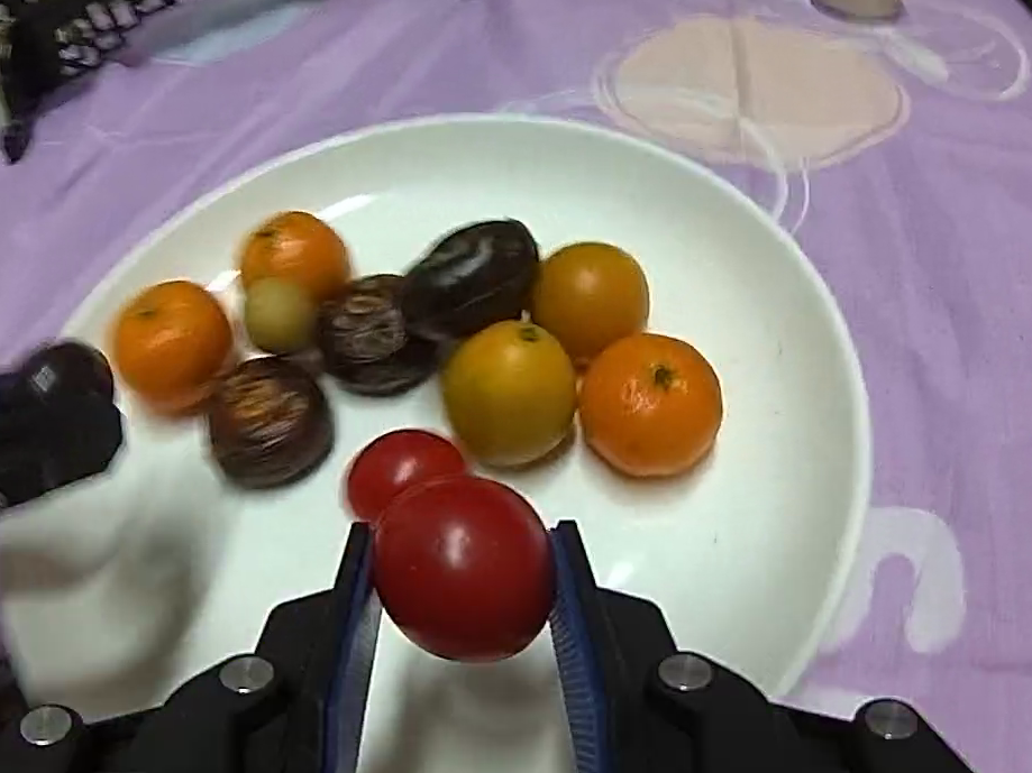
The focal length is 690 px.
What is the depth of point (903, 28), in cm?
32.8
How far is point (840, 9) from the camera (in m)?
0.35
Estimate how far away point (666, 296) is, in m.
0.21
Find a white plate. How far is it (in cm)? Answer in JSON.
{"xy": [144, 576], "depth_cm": 18.6}
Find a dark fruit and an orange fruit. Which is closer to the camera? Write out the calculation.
Dark fruit: pixel (268, 419), depth ≈ 19.0 cm
Orange fruit: pixel (649, 398), depth ≈ 16.5 cm
Comparison: 16.5 < 19.0
Answer: orange fruit
